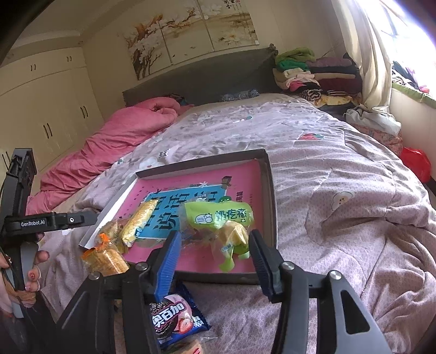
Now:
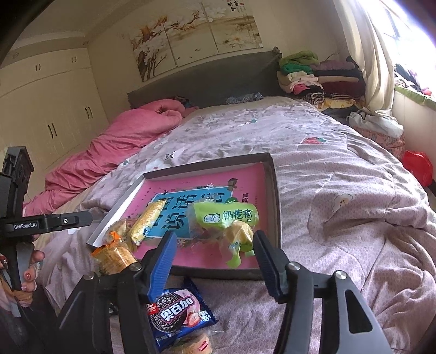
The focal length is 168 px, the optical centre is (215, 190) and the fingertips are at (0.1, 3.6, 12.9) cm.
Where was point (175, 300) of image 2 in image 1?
[165, 305]
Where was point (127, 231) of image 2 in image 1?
[118, 232]
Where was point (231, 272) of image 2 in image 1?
[224, 277]
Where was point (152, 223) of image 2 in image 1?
[143, 224]
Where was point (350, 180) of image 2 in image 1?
[349, 178]
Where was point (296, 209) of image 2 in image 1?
[293, 208]
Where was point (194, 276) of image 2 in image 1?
[185, 280]
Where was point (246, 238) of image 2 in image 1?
[239, 239]
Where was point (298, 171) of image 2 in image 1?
[294, 167]
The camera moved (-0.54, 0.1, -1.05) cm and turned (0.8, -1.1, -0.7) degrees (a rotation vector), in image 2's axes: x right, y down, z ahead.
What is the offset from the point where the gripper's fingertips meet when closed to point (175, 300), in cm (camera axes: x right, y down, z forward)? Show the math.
Same point in image 1: (165, 305)
Lens distortion: too large to triangulate
Depth ≈ 12.8 cm
Right of the camera ≈ -3.8 cm
Down from the camera ≈ 10.2 cm
Offset = (right, down, depth) − fingertips = (-3.8, 10.2, 12.8) − (0.1, 3.6, 12.9) = (-3.9, 6.6, -0.1) cm
Between the fingers? no
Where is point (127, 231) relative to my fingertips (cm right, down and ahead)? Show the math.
Same point in image 1: (118, 232)
Lens distortion: too large to triangulate
Depth ≈ 23.4 cm
Right of the camera ≈ -14.0 cm
Down from the camera ≈ 6.5 cm
Offset = (right, down, depth) − fingertips = (-14.0, 6.5, 23.4) − (0.1, 3.6, 12.9) = (-14.1, 2.9, 10.5) cm
Between the fingers? no
